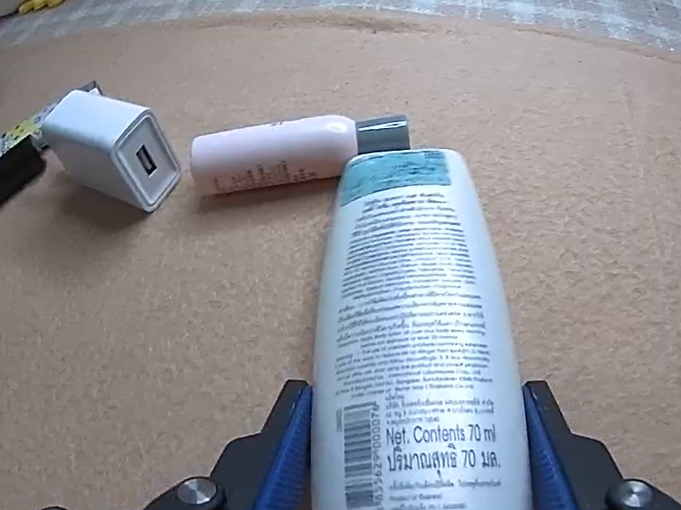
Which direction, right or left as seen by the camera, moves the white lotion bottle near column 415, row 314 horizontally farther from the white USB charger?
right

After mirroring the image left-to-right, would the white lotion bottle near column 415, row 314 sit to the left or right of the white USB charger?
left

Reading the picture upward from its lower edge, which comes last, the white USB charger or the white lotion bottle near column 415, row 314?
the white USB charger

